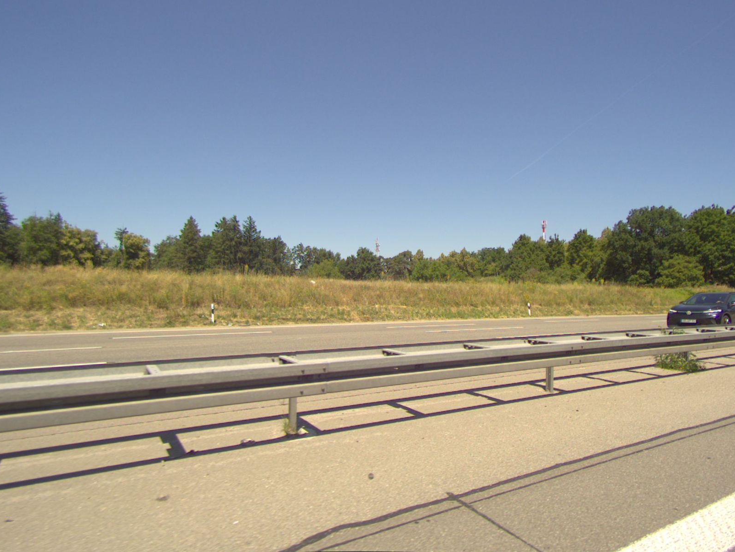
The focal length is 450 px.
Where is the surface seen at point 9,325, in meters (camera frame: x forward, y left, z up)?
(19.13, 15.35, -2.05)

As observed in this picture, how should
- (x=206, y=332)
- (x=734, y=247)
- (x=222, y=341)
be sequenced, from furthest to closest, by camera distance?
(x=734, y=247) > (x=206, y=332) > (x=222, y=341)

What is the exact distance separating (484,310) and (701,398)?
28774 millimetres

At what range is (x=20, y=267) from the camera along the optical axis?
889 inches

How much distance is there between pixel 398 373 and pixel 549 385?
303cm

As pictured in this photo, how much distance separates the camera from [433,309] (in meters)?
32.2

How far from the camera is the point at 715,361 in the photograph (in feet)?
30.0

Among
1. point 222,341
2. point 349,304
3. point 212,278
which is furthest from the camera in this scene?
point 349,304

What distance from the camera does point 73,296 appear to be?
21916 mm

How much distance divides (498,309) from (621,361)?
26805 millimetres

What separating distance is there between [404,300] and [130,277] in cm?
1747

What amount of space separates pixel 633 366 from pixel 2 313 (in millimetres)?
23903

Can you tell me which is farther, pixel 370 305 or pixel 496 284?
pixel 496 284

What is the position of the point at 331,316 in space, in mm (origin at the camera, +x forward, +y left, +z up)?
(27167, 2143, -2366)

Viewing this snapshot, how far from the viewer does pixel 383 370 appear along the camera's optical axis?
469 centimetres

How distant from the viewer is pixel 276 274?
2908 centimetres

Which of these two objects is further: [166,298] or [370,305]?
[370,305]

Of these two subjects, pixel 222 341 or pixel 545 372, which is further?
pixel 222 341

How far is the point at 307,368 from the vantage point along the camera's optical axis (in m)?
4.18

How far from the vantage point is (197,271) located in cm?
2721

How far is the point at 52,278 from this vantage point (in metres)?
22.6

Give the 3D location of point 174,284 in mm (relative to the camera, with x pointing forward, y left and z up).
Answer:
(24968, 10711, -481)

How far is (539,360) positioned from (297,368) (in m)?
3.44
